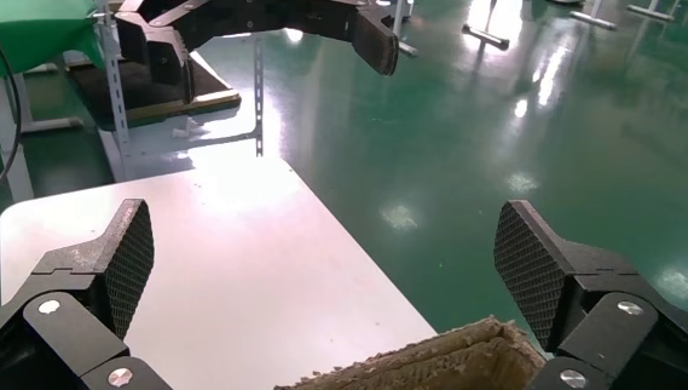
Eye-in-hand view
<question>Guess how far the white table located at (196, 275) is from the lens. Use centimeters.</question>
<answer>85.4</answer>
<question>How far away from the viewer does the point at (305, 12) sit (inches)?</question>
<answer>12.3</answer>
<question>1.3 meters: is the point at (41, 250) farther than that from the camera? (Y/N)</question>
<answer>N</answer>
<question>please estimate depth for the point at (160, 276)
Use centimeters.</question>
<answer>84.3</answer>
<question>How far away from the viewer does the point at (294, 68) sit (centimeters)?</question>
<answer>348.5</answer>
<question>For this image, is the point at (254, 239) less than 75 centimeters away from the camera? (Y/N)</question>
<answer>N</answer>
